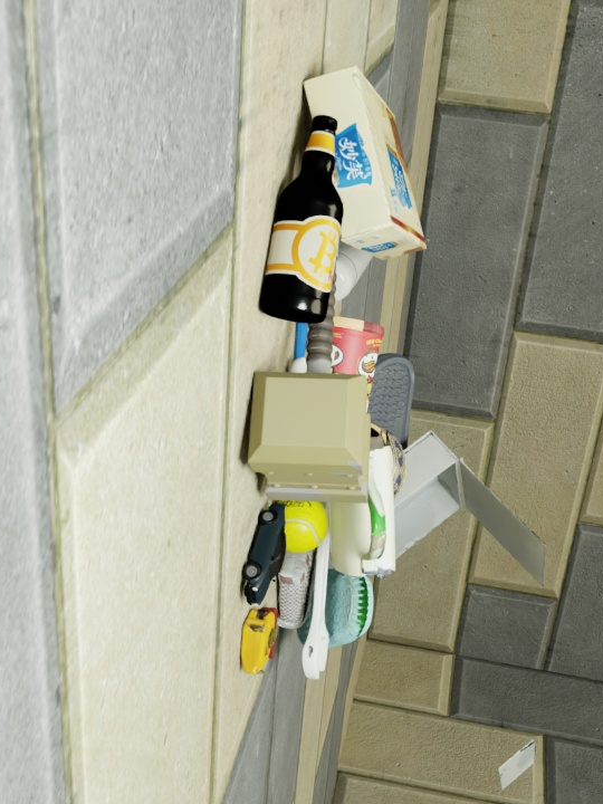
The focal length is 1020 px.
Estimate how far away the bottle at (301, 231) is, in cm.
90.5
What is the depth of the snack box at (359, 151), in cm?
102.6
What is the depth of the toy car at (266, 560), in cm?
105.3
